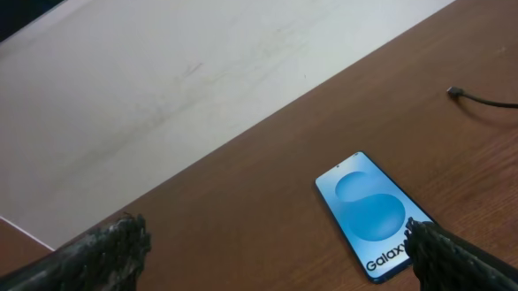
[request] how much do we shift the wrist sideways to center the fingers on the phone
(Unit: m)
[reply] 0.093 m right.
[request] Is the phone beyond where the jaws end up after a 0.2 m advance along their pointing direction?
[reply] No.
